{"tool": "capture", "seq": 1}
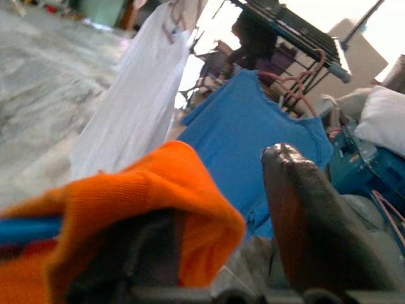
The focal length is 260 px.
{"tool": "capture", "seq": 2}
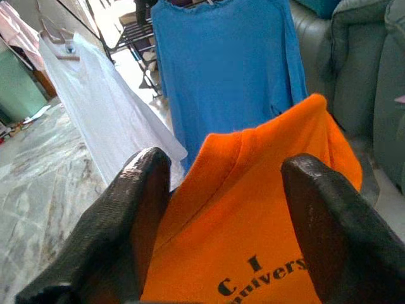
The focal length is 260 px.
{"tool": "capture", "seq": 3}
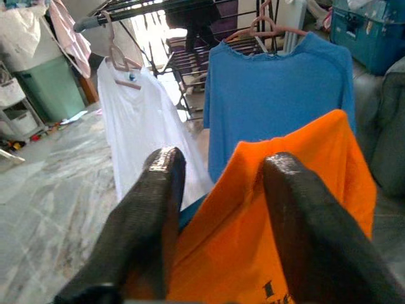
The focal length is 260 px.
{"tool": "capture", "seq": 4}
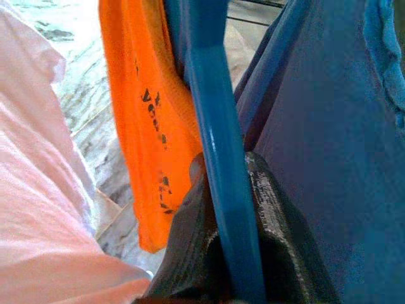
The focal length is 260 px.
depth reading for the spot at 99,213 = 747 millimeters
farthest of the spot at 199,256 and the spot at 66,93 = The spot at 66,93
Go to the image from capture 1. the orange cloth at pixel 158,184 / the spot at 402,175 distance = 1098 millimeters
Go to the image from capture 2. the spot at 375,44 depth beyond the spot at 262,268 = 660 millimeters
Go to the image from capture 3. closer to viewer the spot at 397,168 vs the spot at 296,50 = The spot at 296,50
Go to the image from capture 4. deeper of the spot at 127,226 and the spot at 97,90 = The spot at 97,90
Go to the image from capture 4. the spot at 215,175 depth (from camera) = 59 millimeters
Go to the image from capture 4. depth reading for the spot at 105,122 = 873 millimeters
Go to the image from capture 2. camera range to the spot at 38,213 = 1241 millimeters
